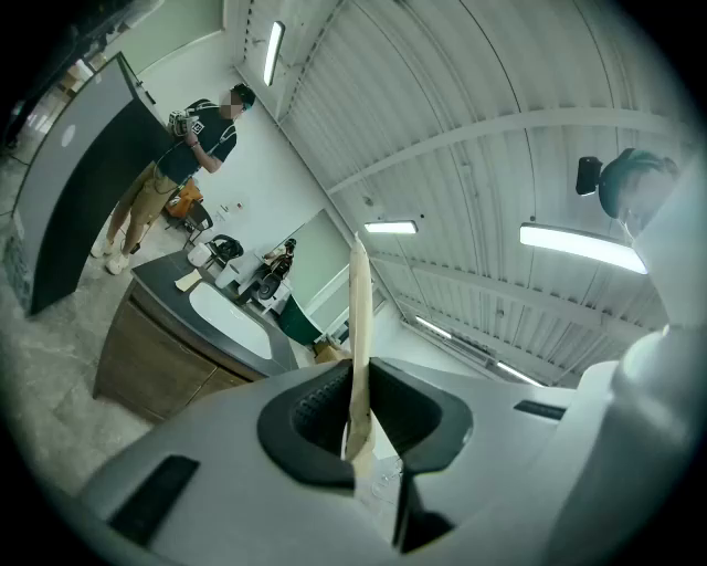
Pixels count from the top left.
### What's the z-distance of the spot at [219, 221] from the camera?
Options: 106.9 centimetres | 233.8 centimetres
233.8 centimetres

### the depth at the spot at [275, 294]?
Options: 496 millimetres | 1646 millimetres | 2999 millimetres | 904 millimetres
2999 millimetres

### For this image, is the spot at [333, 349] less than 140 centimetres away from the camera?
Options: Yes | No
No

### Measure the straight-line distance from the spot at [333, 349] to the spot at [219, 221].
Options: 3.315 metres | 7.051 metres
3.315 metres

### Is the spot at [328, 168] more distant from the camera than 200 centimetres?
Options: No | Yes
Yes

